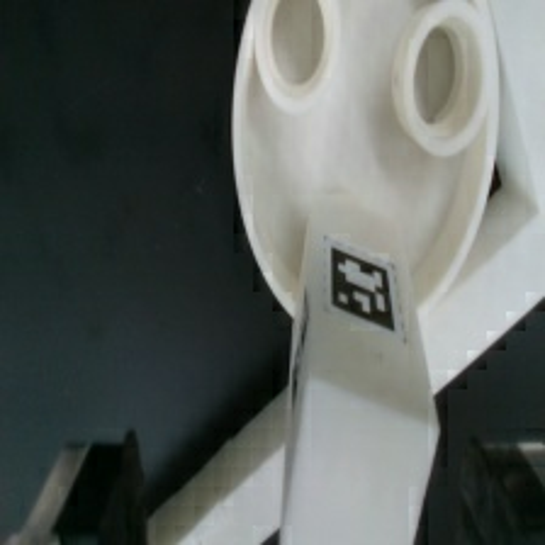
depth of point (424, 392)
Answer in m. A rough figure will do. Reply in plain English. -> About 0.11 meters from the camera.
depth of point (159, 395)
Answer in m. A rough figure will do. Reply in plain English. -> About 0.20 meters from the camera.
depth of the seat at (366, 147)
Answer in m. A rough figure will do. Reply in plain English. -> About 0.17 meters from the camera.
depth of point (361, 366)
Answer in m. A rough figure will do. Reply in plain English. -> About 0.11 meters from the camera.
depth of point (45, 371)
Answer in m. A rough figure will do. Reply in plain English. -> About 0.20 meters from the camera.
